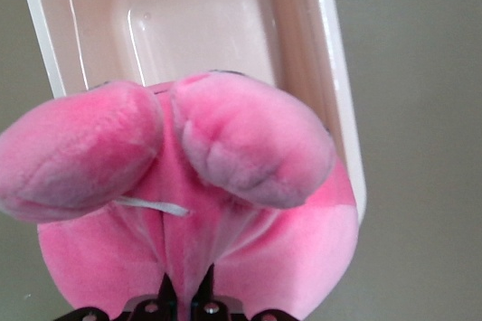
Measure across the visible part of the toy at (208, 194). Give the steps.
Physical span ≈ 13.7 cm
Edges: (48, 266), (331, 140)
Span in pixels = sqrt((331 - 48)^2 + (266 - 140)^2) = 310 px
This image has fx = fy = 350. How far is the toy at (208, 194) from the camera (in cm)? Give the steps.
Depth = focal length * physical span / span in pixels = 350 * 13.7 / 310 = 15.5 cm
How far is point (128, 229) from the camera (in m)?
0.155
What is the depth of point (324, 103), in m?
0.300
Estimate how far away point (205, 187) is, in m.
0.149
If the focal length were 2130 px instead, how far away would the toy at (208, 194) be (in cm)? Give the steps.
Depth = focal length * physical span / span in pixels = 2130 * 13.7 / 310 = 94.1 cm
